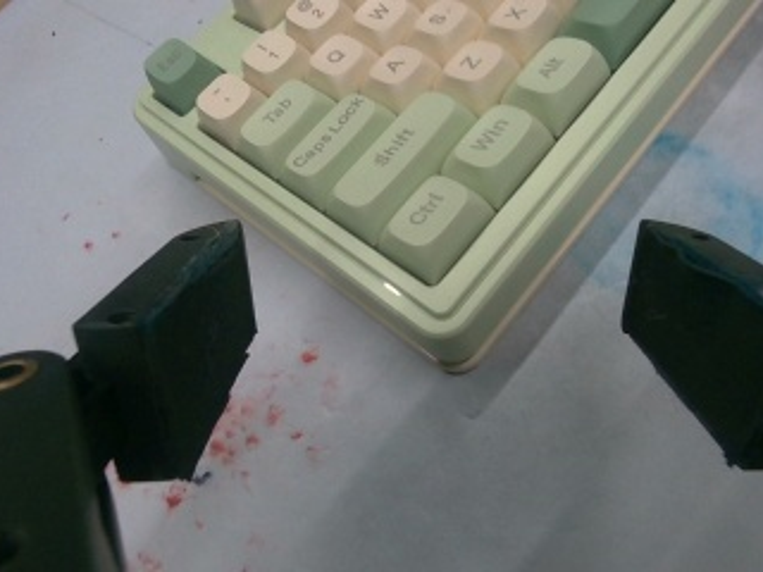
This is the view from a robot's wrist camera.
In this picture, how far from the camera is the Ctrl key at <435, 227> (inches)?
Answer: 4.4 in
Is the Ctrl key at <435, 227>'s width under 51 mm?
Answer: Yes
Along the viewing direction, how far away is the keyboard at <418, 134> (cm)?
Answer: 12.4 cm
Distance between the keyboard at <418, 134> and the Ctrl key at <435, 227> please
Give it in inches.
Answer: 1.1 in
